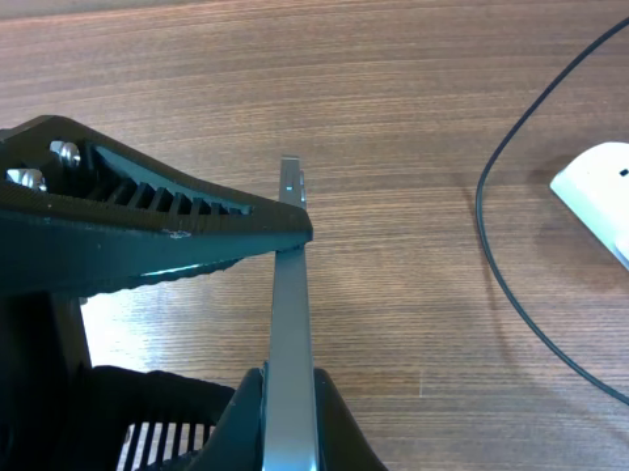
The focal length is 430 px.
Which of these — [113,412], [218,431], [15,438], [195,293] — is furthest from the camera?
[195,293]

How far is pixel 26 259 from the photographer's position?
7.5 centimetres

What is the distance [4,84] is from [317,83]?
0.318 metres

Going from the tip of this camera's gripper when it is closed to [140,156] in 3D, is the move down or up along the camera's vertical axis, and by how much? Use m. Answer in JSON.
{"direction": "up", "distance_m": 0.055}

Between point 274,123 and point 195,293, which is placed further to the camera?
point 274,123

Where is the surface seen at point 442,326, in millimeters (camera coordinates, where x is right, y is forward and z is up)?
(91, 312, -66)

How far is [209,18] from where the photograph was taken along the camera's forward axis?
1.420 ft

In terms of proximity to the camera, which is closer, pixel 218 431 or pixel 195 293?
pixel 218 431

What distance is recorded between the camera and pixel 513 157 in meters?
0.362

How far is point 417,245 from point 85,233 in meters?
0.285

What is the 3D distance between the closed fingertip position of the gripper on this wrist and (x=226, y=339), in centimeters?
22.8

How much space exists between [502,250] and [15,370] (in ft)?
1.041

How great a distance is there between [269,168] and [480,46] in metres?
0.233

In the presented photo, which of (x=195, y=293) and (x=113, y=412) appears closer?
(x=113, y=412)

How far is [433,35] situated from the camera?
41.4 cm

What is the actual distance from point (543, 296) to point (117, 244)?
0.316 m

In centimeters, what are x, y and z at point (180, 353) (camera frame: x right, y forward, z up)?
(-9.9, 30.8, -8.7)

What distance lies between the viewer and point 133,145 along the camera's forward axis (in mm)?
378

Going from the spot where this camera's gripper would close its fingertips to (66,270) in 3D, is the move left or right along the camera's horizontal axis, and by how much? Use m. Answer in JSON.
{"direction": "left", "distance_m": 0.042}

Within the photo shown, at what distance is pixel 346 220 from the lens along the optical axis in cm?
34.5

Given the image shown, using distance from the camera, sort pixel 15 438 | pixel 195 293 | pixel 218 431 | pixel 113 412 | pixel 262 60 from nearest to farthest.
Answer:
pixel 218 431, pixel 15 438, pixel 113 412, pixel 195 293, pixel 262 60

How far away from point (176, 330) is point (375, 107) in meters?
0.254

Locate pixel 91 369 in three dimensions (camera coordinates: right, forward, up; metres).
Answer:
(-0.085, 0.156, -0.051)

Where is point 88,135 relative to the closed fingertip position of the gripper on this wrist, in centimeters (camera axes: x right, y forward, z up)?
(-5.4, 1.3, 6.1)

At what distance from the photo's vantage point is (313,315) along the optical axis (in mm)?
316

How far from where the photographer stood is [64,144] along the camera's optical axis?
0.332 feet

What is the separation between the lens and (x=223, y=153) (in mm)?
371
